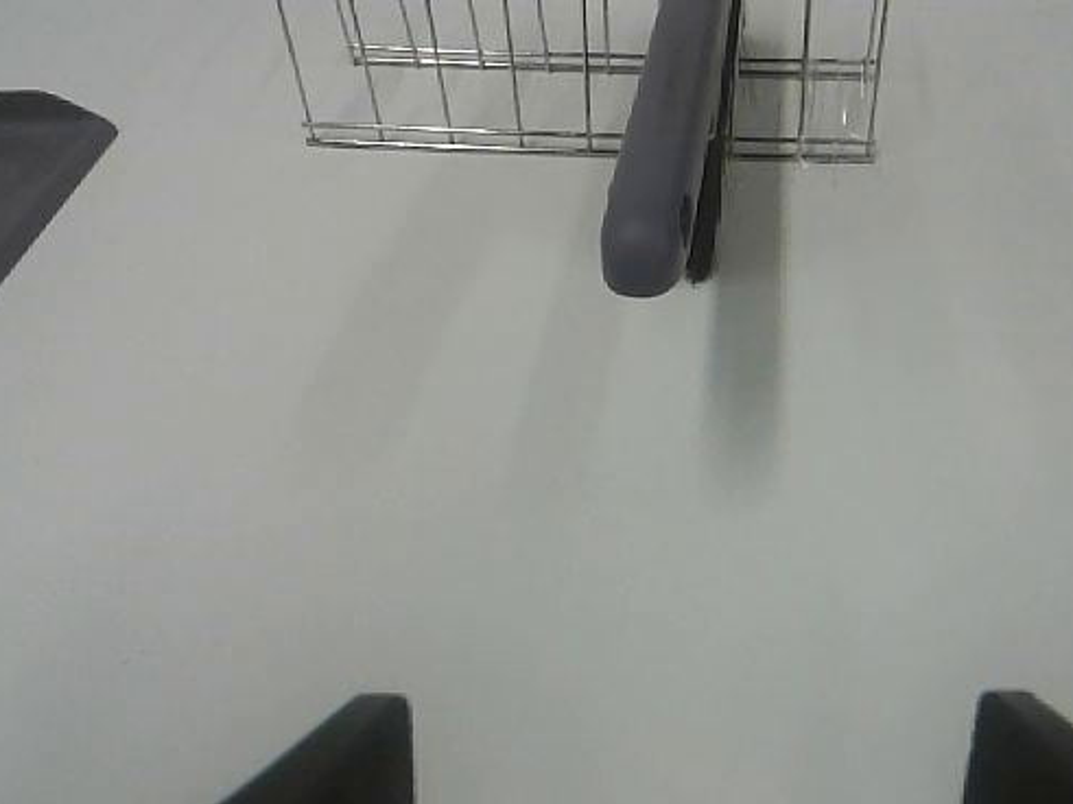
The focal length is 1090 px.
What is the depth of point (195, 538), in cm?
42.0
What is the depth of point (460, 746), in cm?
36.7
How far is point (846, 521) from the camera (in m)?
0.426
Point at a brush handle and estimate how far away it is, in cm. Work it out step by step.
Pixel: (650, 217)
Edge pixels: (626, 137), (703, 153)
Size in the image = sqrt((703 - 626)^2 + (153 - 137)^2) = 79 px
Actual size: about 2.7 cm
Depth = focal length * actual size / size in the image = 1090 * 2.7 / 79 = 37.3 cm
